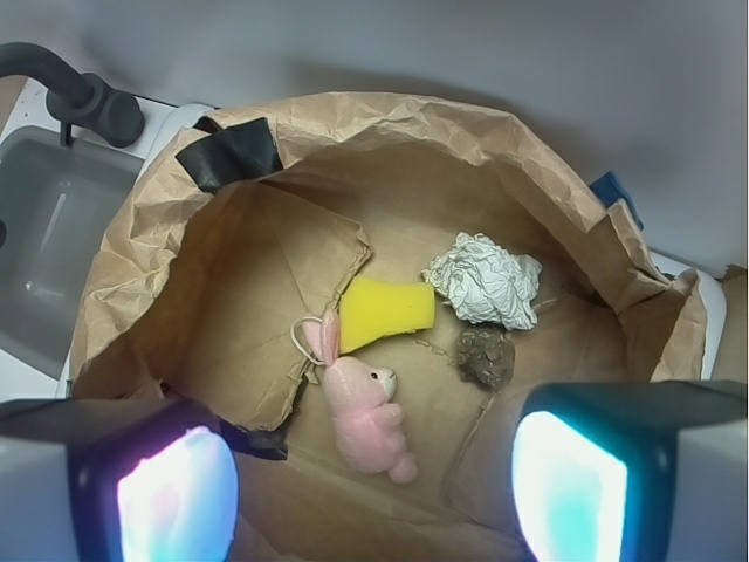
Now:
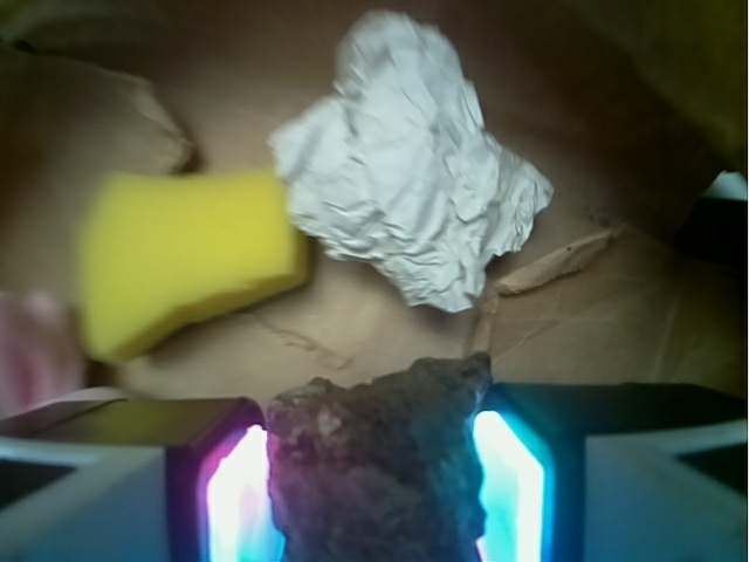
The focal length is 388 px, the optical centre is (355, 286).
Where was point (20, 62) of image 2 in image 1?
[253, 186]
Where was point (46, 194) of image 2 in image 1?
[283, 266]
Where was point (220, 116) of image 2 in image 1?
[380, 233]
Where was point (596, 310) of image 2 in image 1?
[554, 328]
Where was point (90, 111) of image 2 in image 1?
[308, 224]
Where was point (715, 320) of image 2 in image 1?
[607, 333]
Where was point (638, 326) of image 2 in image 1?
[573, 335]
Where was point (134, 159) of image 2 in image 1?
[337, 252]
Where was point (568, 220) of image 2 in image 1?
[543, 289]
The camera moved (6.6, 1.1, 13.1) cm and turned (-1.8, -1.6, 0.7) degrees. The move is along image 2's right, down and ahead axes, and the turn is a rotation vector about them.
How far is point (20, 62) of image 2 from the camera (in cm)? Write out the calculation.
In image 1: (253, 186)
Lens distortion: too large to triangulate
Depth: about 13.1 cm
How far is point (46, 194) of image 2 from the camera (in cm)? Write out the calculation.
In image 1: (283, 266)
Lens distortion: too large to triangulate
Depth: about 12.5 cm
